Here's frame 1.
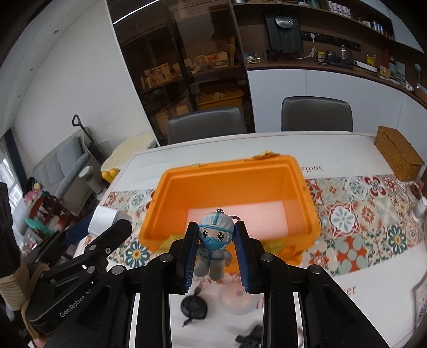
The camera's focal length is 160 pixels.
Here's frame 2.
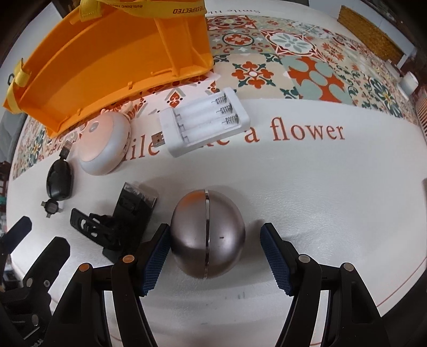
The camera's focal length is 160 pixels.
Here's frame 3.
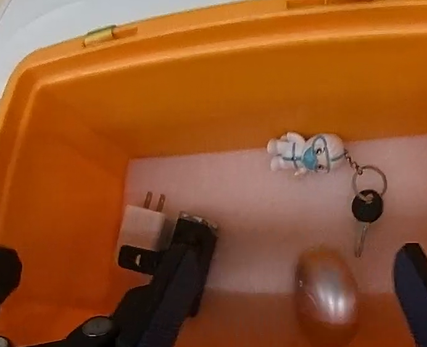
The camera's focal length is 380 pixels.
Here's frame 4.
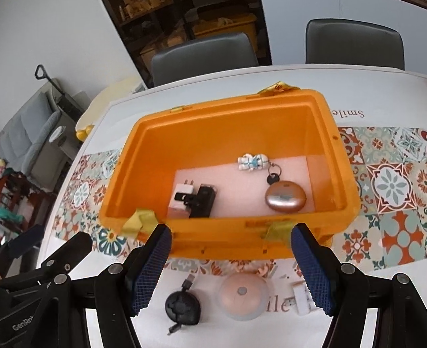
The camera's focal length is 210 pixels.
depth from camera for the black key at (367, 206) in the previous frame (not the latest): 235 millimeters.
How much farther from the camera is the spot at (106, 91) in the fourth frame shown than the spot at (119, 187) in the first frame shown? 954 millimeters.
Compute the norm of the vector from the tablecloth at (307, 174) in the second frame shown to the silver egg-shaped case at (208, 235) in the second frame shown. 100 millimeters.
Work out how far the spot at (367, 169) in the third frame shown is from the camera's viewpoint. 249 millimeters.
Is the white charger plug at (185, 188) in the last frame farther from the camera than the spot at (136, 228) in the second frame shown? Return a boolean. True
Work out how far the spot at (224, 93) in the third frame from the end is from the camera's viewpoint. 141 millimeters.
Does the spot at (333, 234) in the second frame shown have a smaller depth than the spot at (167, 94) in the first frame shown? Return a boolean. True
